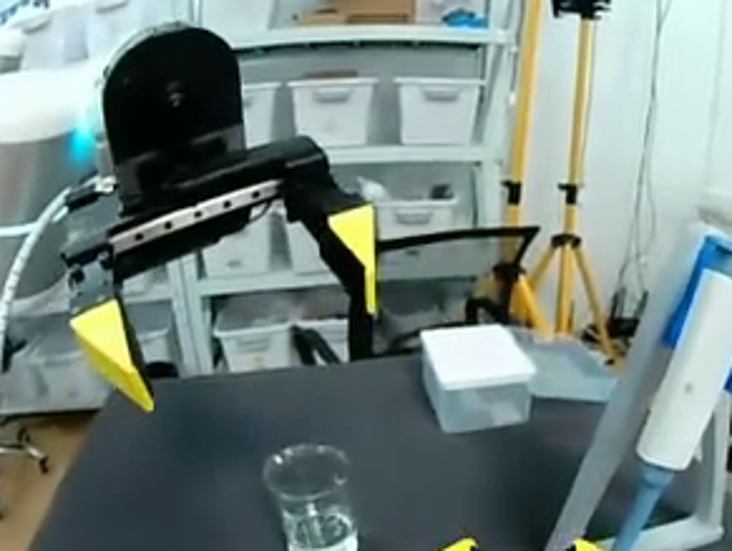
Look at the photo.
Calculate the distance from the surface at 635,343 to the surface at 184,1.
Answer:
About 71.9 inches apart.
Does the gap between the lens and the surface at 215,481 exceed 10 inches?
Answer:
Yes
Is it the case that the surface at 625,154 lies farther from the camera than the surface at 119,230?
Answer:
Yes
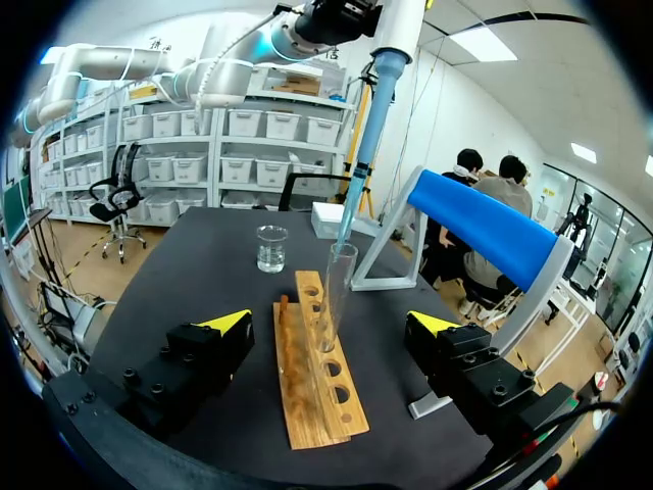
Calculate the distance from the surface at 272,74 to the tube at 337,286.
Answer:
About 87.4 inches apart.
Does the gap between the lens and the tube at 337,286 exceed 8 inches?
Answer:
No
Is it the case that the surface at 352,372 lies farther from the camera than the surface at 429,82?
Answer:
No
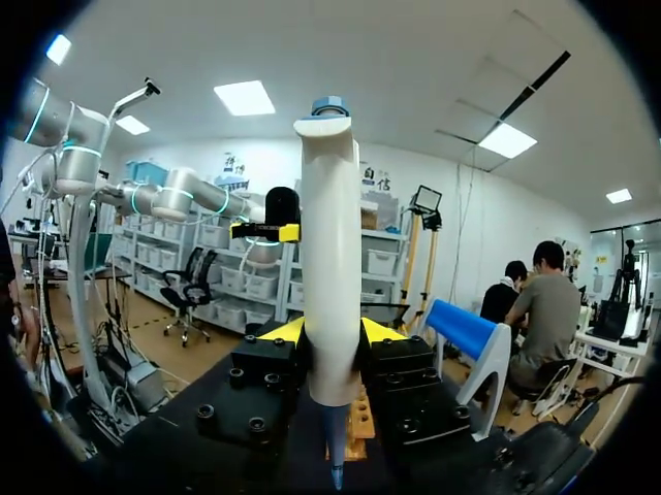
Calculate the distance from the white tapered pipette at 331,259 to the surface at 216,100.
Answer:
About 112.7 inches apart.
Does the gap between the lens and the white tapered pipette at 331,259 exceed 2 inches?
Answer:
Yes
